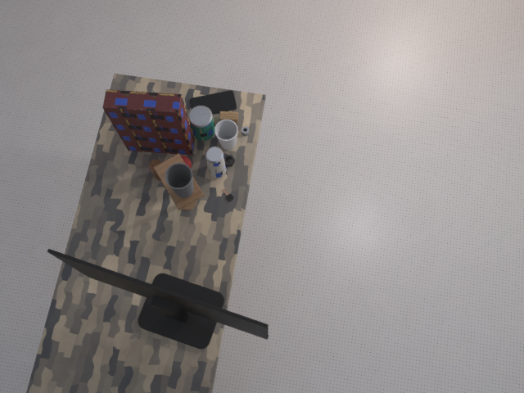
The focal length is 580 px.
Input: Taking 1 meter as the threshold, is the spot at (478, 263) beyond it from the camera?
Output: Yes.
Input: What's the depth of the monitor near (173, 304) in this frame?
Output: ~1.42 meters.
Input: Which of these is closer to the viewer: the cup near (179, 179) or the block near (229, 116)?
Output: The cup.
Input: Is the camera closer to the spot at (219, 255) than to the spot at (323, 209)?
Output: Yes.
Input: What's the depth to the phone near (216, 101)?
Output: ~1.90 meters.
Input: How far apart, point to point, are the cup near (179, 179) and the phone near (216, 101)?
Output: ~0.41 meters.
